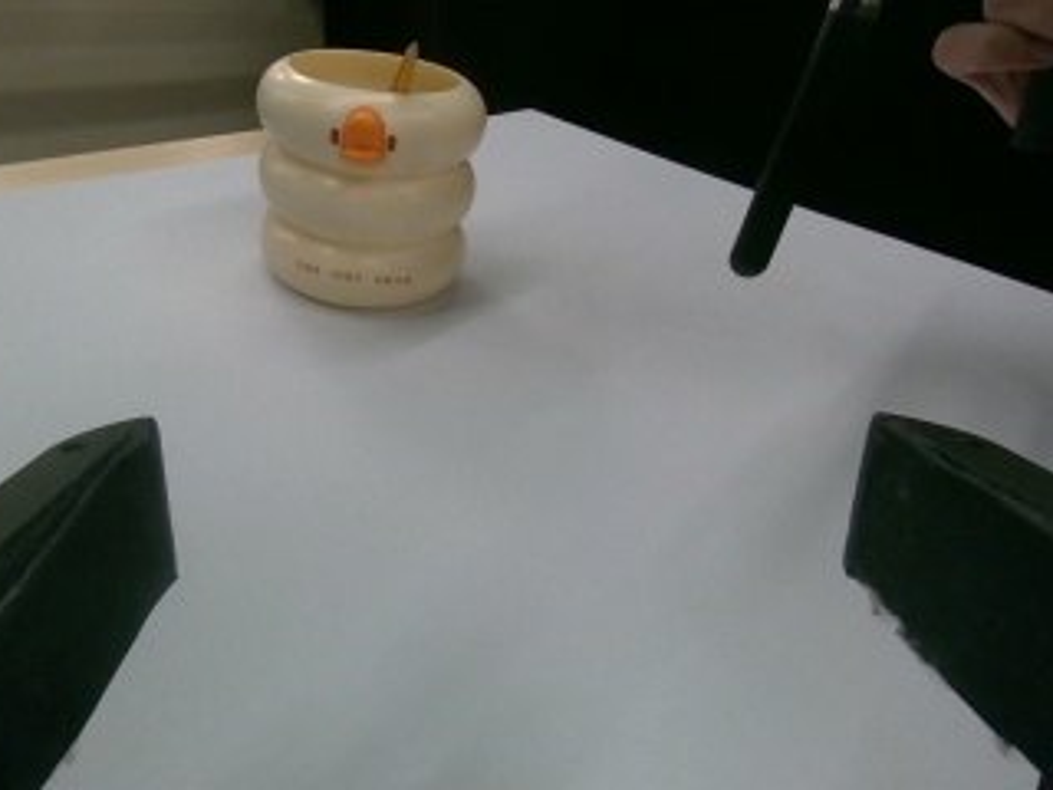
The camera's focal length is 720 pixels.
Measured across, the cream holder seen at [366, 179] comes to ten centimetres.
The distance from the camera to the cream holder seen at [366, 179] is thirty centimetres.
